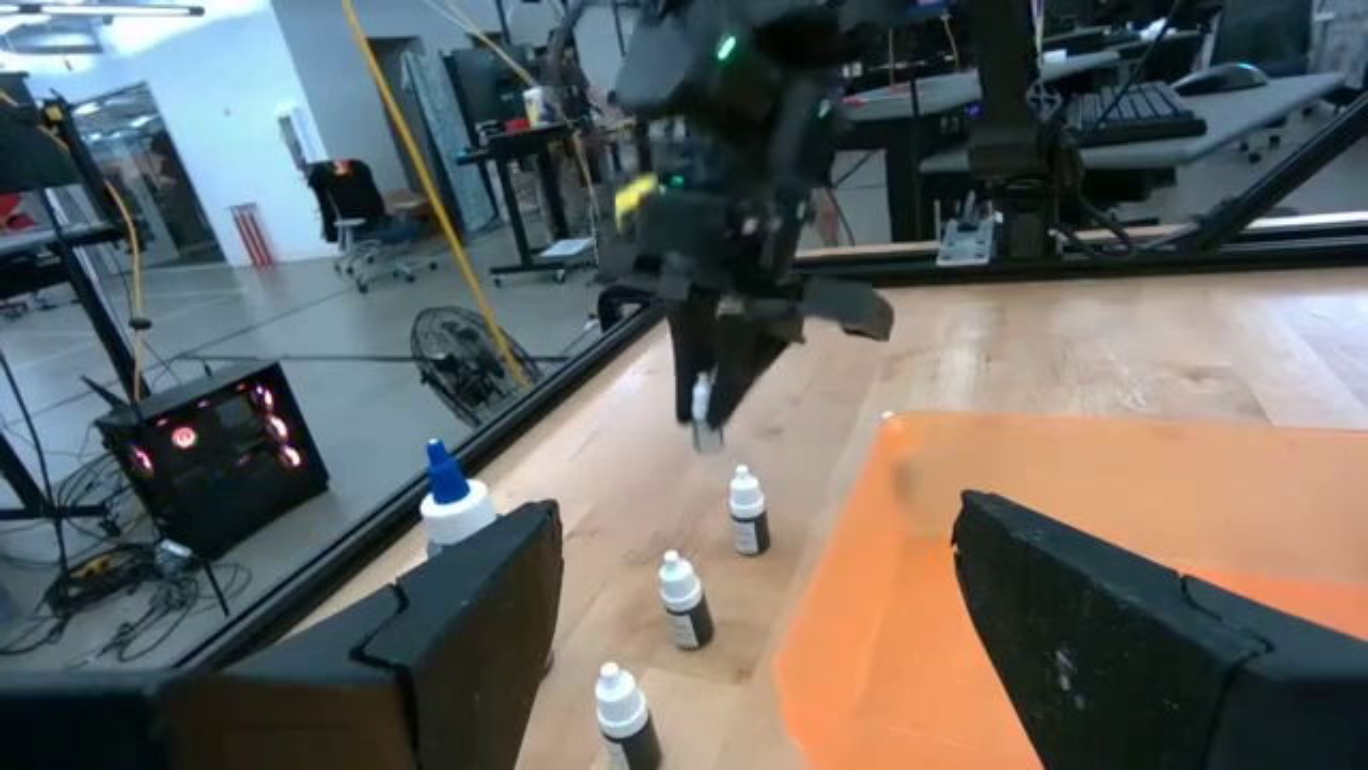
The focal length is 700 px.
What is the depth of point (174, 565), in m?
2.021
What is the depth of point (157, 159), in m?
5.047
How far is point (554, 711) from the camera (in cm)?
29.3
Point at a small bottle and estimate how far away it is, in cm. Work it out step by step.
Location: (680, 587)
Opposite edges: (674, 552), (696, 646)
Apparent size = sqrt((696 - 674)**2 + (646 - 552)**2) = 97 px
Real size ~ 4.4 cm
Depth = focal length * real size / apparent size = 700 * 4.4 / 97 = 31.8 cm
